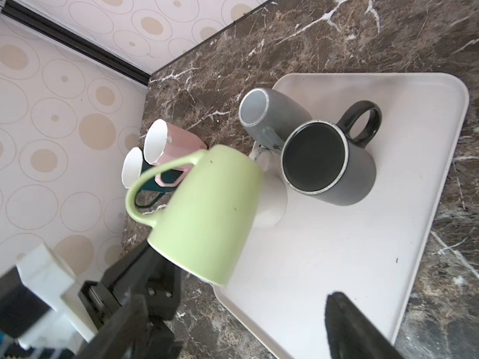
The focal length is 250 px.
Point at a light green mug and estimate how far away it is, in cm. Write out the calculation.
Position in the image: (201, 228)
Edge pixels: (168, 259), (218, 144)
Size in the image = √((218 − 168)² + (259 − 144)²) = 125 px
Real size ≈ 10.1 cm
Distance from the camera = focal length × real size / size in the image = 250 × 10.1 / 125 = 20.2 cm
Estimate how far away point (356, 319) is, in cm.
7.7
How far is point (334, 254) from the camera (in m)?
0.332
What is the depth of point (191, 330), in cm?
47.2
